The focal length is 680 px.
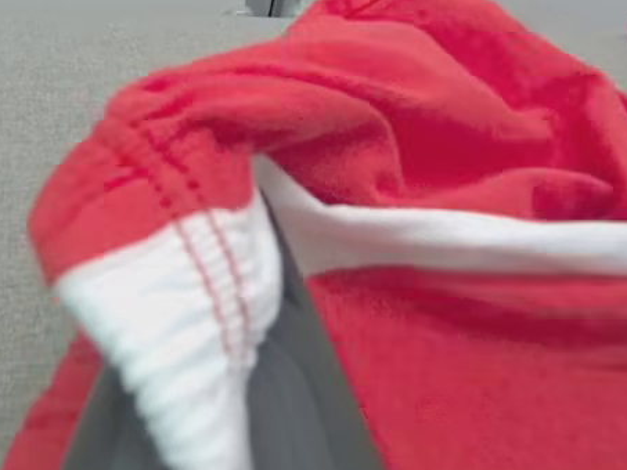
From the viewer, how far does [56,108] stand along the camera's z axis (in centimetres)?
28.0

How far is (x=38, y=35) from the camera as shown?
33.5cm

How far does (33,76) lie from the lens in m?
0.299

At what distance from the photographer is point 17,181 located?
0.238 m

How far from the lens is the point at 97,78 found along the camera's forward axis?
0.308 m
